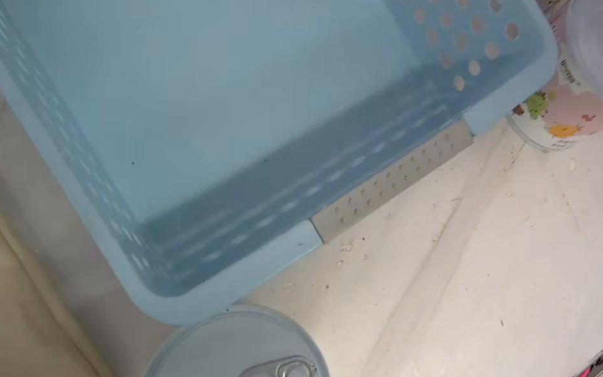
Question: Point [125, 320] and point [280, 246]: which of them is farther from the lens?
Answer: I think point [125, 320].

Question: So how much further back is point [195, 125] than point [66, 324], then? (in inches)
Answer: That's about 1.7 in.

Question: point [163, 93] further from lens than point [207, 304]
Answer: yes

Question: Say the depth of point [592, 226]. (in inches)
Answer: 11.1 in, roughly.

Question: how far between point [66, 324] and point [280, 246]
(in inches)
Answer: approx 4.7 in

